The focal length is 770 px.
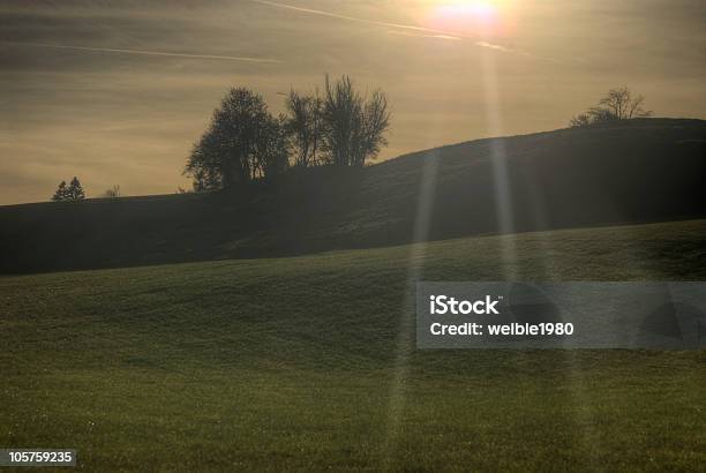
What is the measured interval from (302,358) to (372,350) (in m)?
3.79

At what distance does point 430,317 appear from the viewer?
47375mm

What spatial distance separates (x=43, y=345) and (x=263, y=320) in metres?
12.8

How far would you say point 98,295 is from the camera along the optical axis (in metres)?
58.1

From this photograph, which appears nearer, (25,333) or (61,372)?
(61,372)

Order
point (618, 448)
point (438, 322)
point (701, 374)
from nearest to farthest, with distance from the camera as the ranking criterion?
point (618, 448)
point (701, 374)
point (438, 322)

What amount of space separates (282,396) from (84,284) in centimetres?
4031

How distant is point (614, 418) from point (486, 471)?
818 centimetres

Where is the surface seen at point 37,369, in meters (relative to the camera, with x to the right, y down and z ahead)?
(-15.08, 6.37, 36.72)

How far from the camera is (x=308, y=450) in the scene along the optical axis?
1959 centimetres

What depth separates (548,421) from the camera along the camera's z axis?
23.6m

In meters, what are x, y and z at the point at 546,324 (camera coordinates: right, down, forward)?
(10.93, 4.99, 43.44)

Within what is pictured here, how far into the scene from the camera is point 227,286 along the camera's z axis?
5712 centimetres

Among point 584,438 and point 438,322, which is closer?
point 584,438

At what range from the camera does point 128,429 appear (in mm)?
21781

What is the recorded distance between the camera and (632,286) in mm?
46438

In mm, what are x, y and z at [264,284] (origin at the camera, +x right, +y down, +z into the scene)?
(-6530, 3542, 56844)

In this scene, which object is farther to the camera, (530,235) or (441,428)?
(530,235)

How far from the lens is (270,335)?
44.8 metres

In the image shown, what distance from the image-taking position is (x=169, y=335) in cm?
4541

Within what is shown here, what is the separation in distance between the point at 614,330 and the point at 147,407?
2568 centimetres

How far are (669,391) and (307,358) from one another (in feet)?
58.6

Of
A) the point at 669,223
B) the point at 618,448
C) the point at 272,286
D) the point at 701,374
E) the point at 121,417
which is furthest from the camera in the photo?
the point at 669,223
